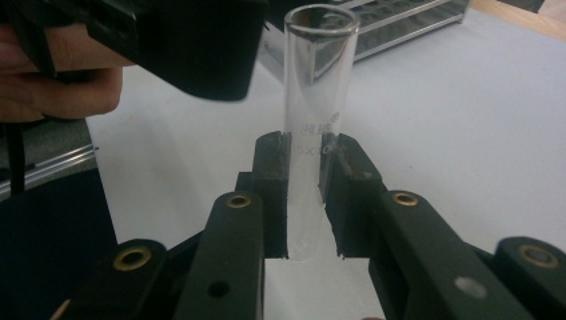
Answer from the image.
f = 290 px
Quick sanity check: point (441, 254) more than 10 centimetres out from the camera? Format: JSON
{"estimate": false}

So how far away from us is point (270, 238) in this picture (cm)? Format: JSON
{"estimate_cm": 7.8}

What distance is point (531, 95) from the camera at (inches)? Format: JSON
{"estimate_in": 10.9}

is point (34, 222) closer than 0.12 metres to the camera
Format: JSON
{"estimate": false}

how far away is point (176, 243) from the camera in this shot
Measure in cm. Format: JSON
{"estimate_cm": 19.4}

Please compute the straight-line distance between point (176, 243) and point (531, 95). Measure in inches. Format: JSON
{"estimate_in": 13.5}

